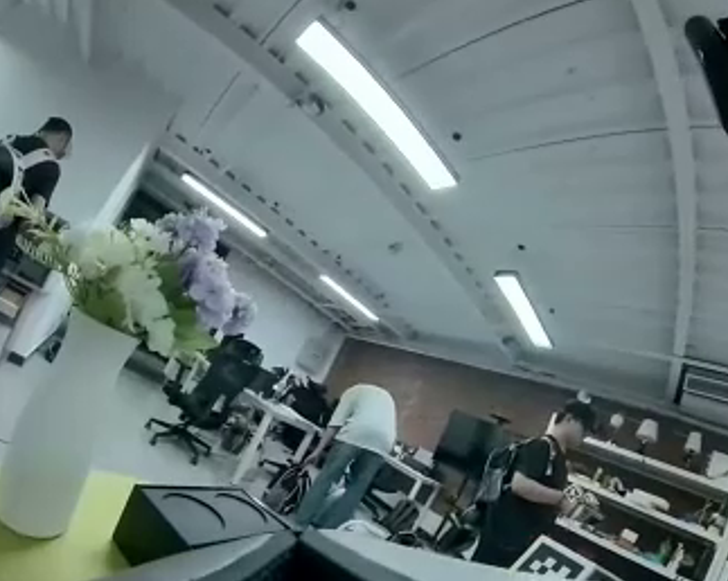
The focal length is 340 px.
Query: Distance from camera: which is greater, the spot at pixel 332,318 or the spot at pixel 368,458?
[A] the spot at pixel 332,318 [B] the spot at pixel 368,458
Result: A
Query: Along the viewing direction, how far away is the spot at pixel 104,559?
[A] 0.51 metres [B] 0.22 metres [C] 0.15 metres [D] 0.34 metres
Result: B
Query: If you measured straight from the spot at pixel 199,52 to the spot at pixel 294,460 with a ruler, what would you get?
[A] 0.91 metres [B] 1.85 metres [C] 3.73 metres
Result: C
